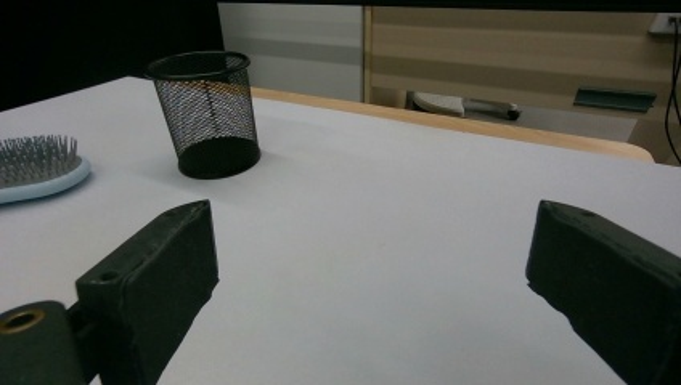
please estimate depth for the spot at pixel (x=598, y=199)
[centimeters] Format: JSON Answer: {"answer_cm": 29}
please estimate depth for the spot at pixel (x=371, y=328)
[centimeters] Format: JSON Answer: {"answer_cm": 19}
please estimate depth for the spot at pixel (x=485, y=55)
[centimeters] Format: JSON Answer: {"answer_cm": 127}
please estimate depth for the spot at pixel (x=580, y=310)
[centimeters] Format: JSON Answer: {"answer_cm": 8}
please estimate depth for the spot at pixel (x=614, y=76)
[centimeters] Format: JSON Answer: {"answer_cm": 111}
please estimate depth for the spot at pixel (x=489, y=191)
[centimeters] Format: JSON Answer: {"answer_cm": 30}
